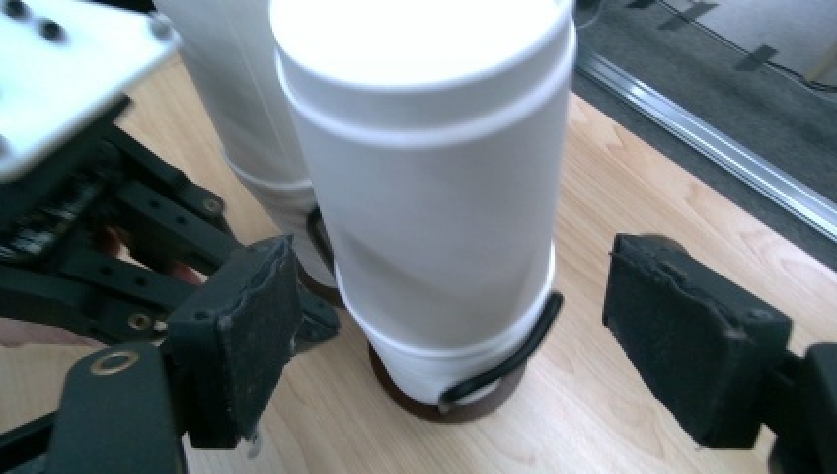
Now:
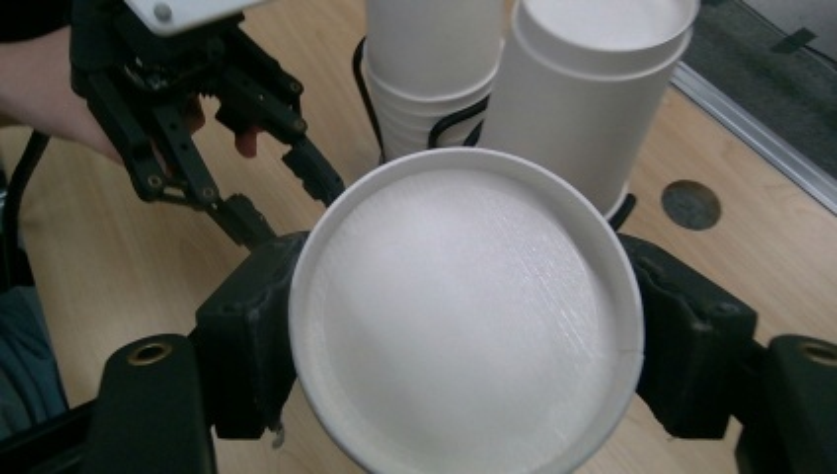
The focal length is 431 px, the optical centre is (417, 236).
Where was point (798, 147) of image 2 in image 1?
[776, 163]
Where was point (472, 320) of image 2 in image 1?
out of view
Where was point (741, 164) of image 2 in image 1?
[710, 210]
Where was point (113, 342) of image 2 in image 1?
out of view
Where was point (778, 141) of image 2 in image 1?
[756, 158]
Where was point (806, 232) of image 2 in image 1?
[796, 287]
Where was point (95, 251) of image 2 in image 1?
out of view
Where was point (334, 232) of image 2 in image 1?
moved
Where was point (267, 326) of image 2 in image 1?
on the gripper
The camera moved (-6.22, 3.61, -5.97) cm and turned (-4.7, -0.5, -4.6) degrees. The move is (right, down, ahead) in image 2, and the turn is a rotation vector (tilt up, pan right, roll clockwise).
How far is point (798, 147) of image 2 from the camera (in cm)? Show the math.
In image 1: (776, 163)
Lens distortion: small
Corrected for the turn = (776, 163) rotated by (4.7, 0.5, 4.6) degrees = (794, 155)
Disparity in y = 155 - 147 = 8 px, too small to triangulate
Depth: about 118.4 cm
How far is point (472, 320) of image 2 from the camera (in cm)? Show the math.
In image 1: out of view, so can't triangulate
Depth: about 7.7 cm
